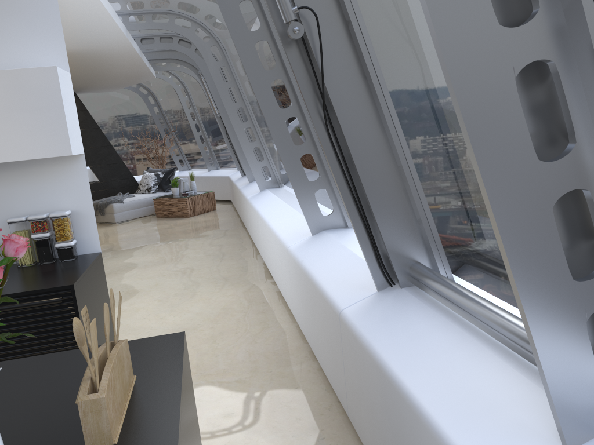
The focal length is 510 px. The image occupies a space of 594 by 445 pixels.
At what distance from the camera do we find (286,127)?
12.7ft

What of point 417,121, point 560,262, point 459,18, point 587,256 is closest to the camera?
point 459,18

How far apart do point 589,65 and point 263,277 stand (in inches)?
185

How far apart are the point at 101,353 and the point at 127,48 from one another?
683 centimetres

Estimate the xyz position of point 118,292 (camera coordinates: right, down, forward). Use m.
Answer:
(-1.93, 0.76, 5.57)

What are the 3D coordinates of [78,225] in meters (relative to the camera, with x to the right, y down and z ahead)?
(-1.46, 0.02, 3.44)

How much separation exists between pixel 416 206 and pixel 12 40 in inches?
105

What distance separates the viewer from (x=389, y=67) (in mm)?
2080

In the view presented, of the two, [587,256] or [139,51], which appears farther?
[139,51]

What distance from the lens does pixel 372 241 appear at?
252 centimetres

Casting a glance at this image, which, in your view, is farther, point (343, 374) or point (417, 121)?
point (343, 374)

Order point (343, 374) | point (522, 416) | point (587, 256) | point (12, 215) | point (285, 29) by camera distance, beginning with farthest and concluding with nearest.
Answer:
point (12, 215) → point (343, 374) → point (285, 29) → point (522, 416) → point (587, 256)

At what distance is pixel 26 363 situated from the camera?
1734 mm

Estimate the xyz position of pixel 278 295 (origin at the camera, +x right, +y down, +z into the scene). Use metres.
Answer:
(-0.18, 0.70, 4.90)

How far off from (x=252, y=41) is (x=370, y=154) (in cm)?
183

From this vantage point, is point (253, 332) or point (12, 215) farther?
point (253, 332)

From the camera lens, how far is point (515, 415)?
143cm

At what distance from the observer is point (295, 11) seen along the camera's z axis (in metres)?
2.15

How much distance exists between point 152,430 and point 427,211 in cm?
155

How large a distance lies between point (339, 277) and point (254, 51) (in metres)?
1.83

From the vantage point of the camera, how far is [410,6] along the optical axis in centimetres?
171

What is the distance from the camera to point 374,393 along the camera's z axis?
2.11 meters

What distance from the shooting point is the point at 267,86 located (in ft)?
12.5
